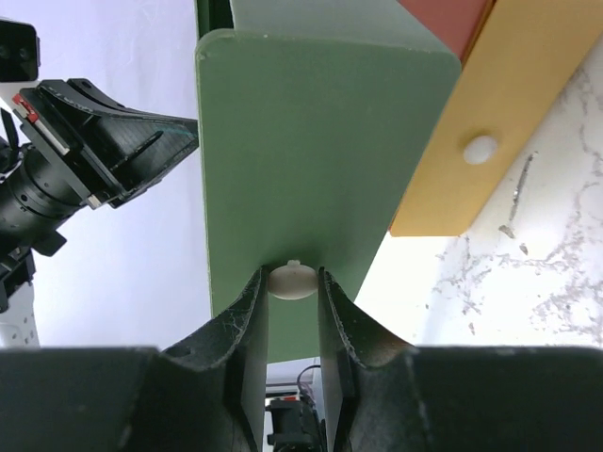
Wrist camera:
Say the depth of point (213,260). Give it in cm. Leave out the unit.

13.6

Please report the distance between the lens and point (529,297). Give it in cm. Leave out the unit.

25.2

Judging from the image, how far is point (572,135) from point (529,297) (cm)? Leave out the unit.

10.9

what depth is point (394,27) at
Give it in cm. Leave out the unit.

9.7

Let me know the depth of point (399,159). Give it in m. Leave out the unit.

0.119

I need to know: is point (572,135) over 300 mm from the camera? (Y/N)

N

